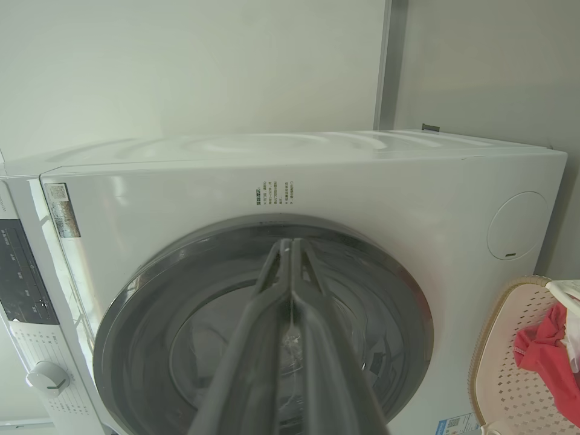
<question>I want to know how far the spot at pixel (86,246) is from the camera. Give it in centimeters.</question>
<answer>37.8</answer>
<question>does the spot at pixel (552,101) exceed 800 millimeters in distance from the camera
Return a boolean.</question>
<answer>False</answer>
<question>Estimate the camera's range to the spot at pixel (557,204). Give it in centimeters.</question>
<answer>43.8</answer>
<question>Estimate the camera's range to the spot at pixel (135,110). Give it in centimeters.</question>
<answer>84.0</answer>
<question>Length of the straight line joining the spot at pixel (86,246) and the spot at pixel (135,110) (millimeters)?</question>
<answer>586</answer>
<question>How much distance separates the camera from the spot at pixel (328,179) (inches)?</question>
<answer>14.9</answer>
